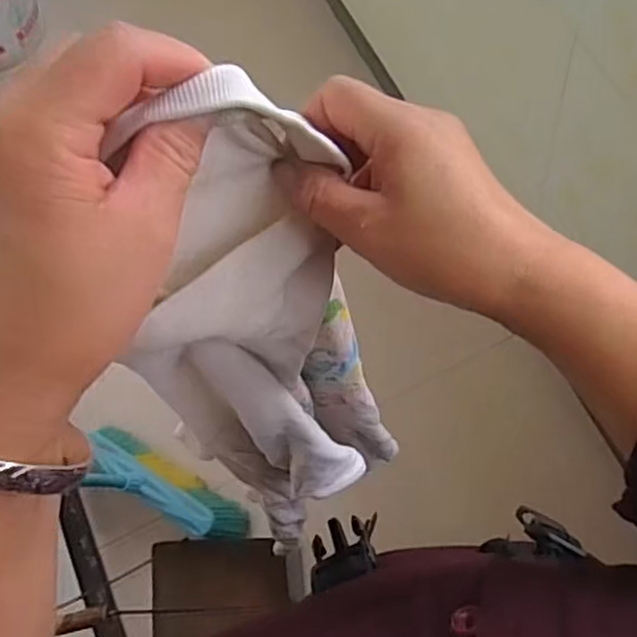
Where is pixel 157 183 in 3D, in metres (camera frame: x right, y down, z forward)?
(-0.048, -0.042, 0.226)

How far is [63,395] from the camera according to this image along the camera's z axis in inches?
9.00

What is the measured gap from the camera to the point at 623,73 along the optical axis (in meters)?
0.634

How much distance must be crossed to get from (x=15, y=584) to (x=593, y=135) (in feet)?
2.342

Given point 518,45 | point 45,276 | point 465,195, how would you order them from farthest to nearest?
point 518,45 → point 465,195 → point 45,276

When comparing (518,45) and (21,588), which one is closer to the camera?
(21,588)

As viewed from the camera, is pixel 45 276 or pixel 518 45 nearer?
pixel 45 276

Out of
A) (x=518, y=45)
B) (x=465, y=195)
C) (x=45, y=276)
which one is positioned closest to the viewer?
(x=45, y=276)

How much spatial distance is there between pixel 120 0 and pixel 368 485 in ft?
5.487

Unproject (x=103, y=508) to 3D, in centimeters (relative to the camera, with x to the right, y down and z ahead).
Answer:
(-38.6, 36.3, 132.3)

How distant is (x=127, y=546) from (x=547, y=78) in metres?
1.093

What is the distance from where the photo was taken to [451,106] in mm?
1167

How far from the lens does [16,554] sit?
250 millimetres

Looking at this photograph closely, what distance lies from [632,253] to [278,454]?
548mm

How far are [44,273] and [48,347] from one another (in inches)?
0.88

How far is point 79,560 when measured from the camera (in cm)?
120.9

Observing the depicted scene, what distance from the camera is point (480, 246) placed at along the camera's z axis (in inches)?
9.50

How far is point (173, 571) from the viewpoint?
1258mm

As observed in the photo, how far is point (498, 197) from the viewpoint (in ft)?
0.820

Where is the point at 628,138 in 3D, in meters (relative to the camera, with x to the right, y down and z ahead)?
(0.338, -0.194, 0.676)

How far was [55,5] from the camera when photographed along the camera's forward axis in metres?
2.135

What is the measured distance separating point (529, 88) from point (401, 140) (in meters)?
0.682
